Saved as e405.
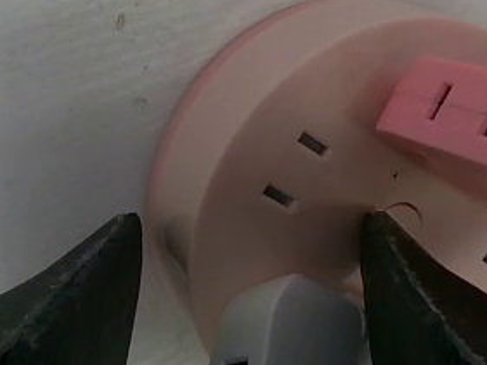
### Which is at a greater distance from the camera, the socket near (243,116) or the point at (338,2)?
the point at (338,2)

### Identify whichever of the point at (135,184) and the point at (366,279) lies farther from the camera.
the point at (135,184)

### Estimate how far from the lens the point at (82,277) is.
10.9 cm

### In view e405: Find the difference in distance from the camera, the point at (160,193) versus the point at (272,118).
2.0 cm

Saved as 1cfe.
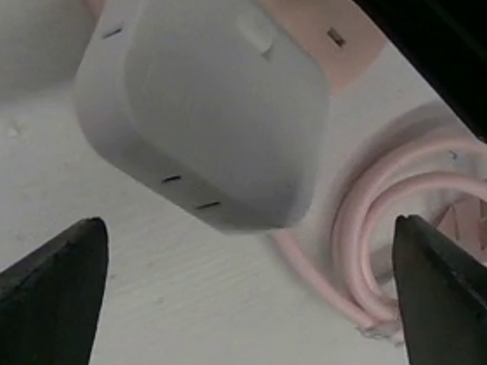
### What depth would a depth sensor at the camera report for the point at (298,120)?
17.1 cm

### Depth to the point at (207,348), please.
27.9 cm

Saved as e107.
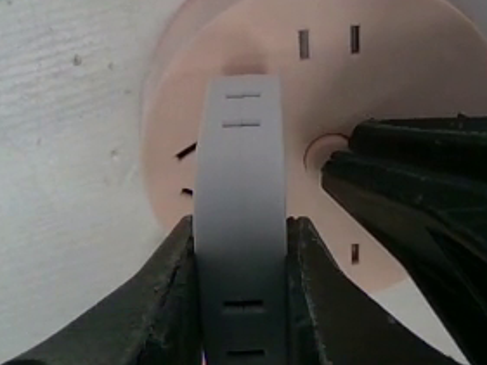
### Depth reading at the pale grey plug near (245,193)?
11.9 cm

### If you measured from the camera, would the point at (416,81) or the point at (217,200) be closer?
the point at (217,200)

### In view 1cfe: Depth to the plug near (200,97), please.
14.8 cm

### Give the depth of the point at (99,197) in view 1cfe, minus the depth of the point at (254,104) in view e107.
8.9 cm

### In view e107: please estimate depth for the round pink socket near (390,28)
16.1 cm

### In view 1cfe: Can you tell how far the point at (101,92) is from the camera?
13.7 cm

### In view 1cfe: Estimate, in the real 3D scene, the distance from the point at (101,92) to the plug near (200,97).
2.2 cm

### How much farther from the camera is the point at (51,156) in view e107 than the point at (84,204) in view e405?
5.3 cm

